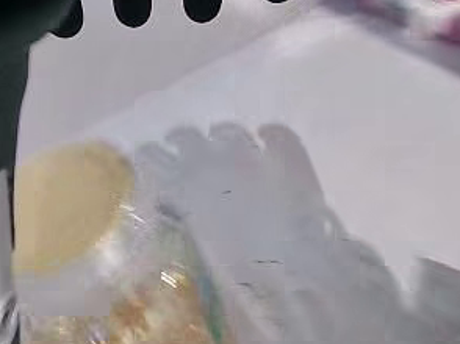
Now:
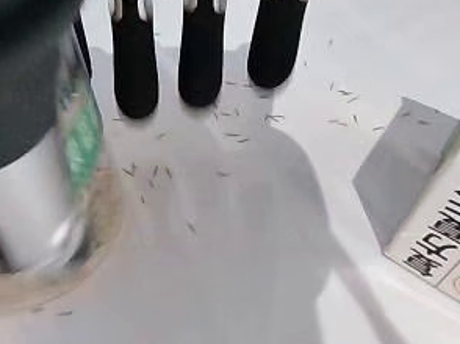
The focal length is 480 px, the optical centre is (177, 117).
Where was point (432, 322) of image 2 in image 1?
out of view
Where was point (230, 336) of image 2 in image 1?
out of view
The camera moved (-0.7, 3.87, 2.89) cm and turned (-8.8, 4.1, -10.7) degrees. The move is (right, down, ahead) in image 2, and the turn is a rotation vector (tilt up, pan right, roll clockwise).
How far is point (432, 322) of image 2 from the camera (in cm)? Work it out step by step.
Same point in image 1: out of view, so can't triangulate
Estimated depth ≈ 10.1 cm
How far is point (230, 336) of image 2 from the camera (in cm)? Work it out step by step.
Same point in image 1: out of view, so can't triangulate
Estimated depth ≈ 10.2 cm
